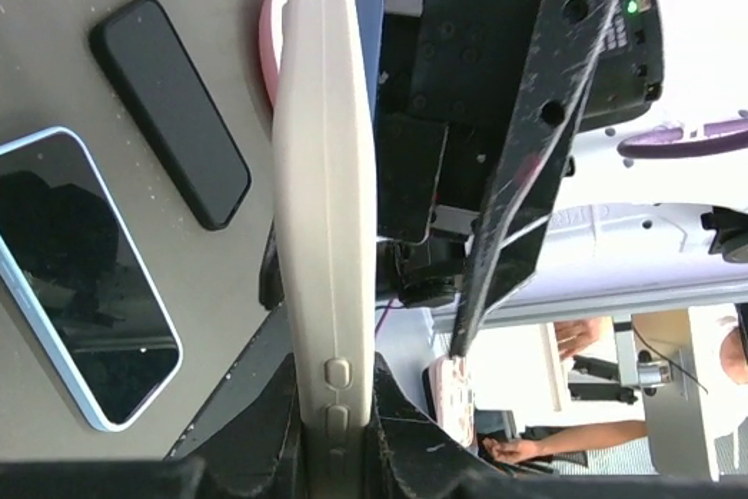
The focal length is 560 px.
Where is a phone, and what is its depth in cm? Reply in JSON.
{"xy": [33, 198], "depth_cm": 26.1}
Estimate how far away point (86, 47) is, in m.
0.320
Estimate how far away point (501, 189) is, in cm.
16.8
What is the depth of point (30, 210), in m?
0.260
